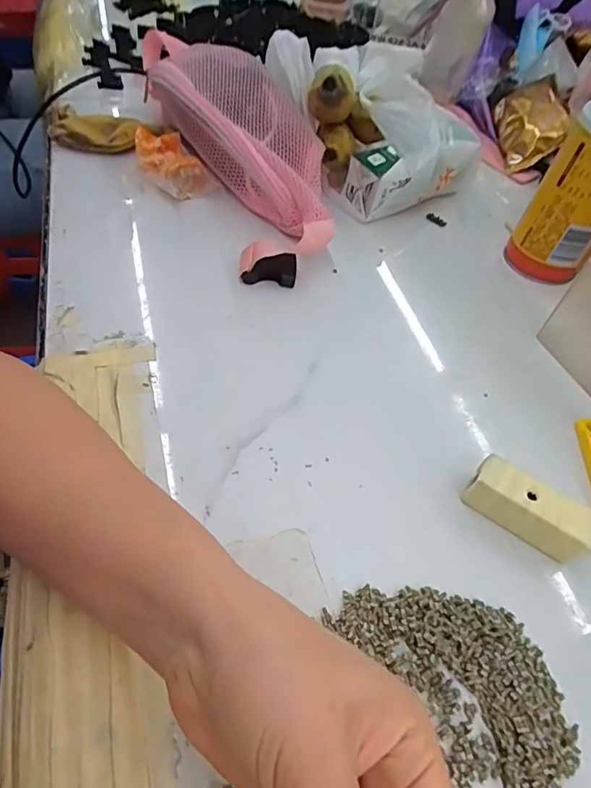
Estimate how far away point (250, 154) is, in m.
0.422
